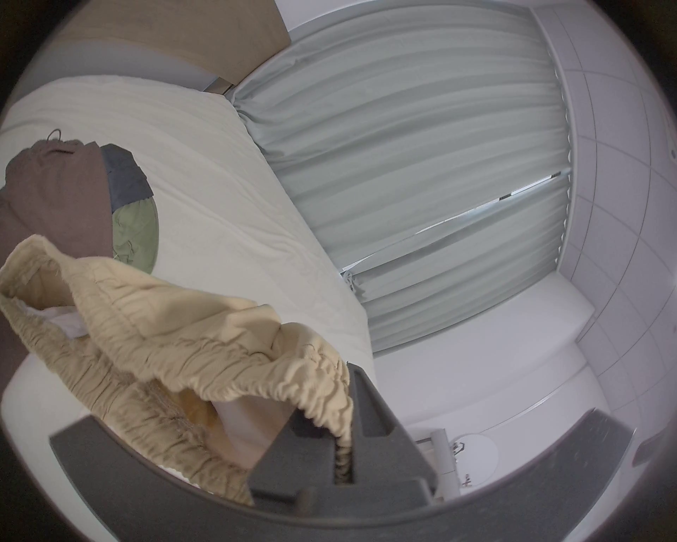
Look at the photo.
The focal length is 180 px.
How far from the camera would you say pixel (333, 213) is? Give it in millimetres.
1184 mm
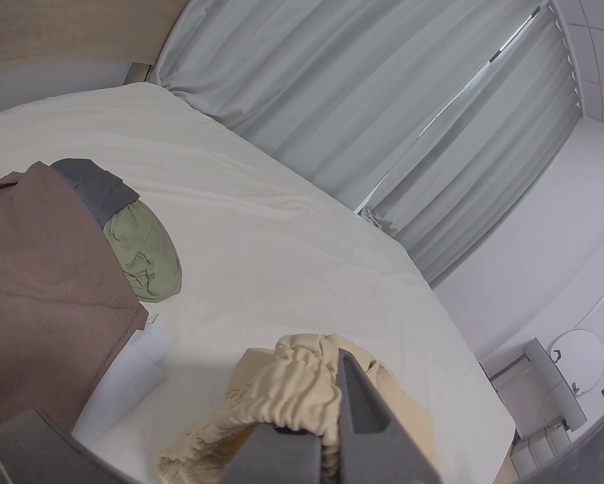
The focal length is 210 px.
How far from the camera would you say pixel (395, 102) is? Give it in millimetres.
973 mm
